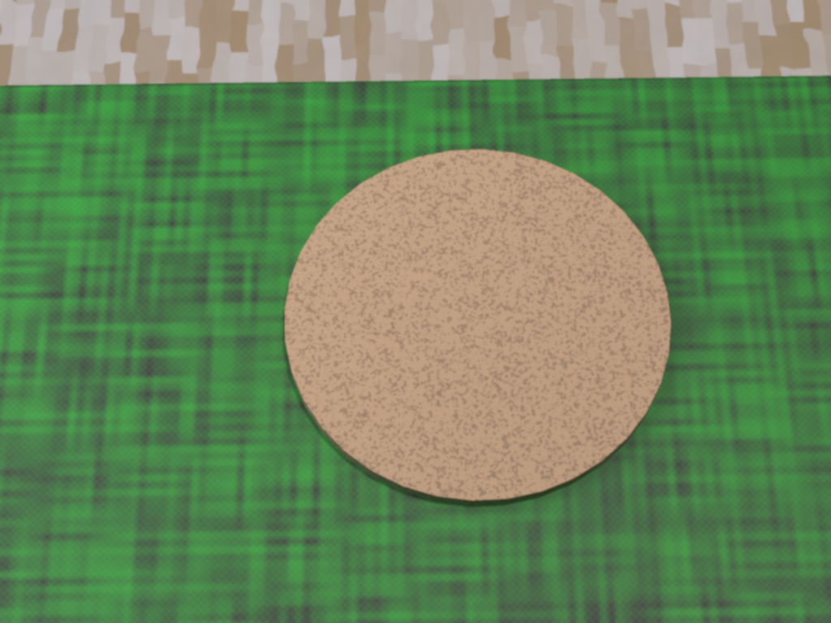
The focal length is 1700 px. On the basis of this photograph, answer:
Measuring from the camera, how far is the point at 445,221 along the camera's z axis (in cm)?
42.9

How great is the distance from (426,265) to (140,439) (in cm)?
8.2

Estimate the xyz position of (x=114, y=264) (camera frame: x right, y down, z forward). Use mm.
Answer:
(-76, -12, 429)

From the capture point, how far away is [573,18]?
4.381 ft

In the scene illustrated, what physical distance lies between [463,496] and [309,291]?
65 millimetres

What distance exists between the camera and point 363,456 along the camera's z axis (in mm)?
403

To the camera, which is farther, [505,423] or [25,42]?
[25,42]

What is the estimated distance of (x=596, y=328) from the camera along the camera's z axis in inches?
16.39

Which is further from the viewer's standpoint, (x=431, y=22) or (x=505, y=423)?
(x=431, y=22)

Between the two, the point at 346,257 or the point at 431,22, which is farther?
the point at 431,22

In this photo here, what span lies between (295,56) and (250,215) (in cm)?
90.6

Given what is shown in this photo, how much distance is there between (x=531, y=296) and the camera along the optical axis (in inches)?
16.54

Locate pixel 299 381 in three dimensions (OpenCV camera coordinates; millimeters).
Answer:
(-28, 17, 411)

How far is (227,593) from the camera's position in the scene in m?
0.393

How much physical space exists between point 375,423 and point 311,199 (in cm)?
6.6

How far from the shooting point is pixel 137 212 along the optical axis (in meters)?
0.435

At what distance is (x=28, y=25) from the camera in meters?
1.336
